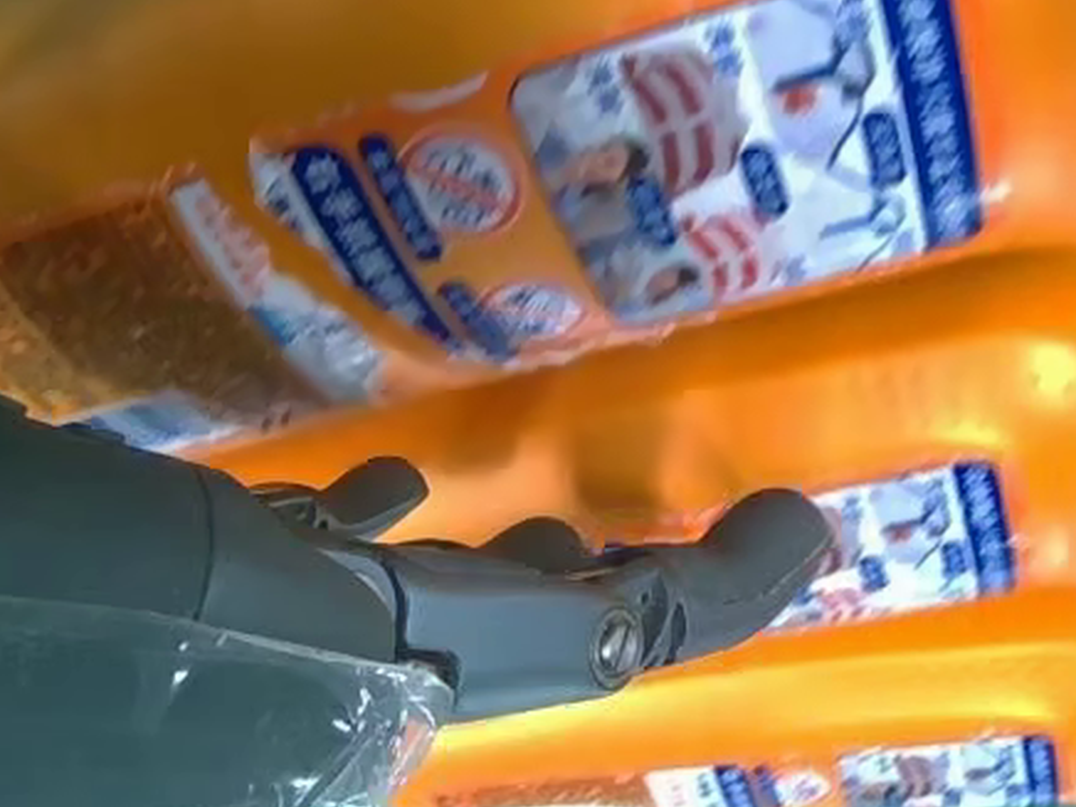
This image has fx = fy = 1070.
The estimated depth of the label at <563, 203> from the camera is 13.7 centimetres.
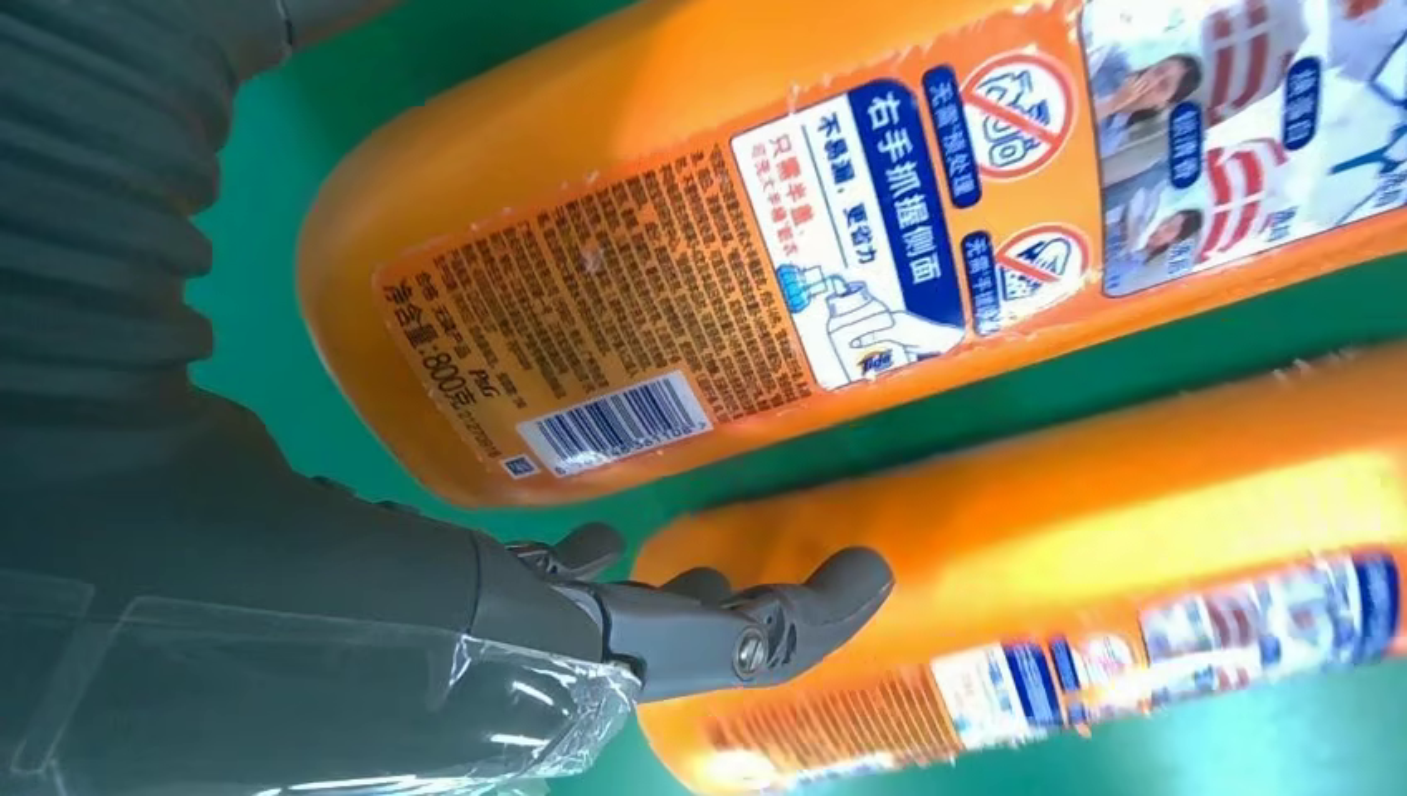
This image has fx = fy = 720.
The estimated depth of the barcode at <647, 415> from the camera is 12.7 centimetres.
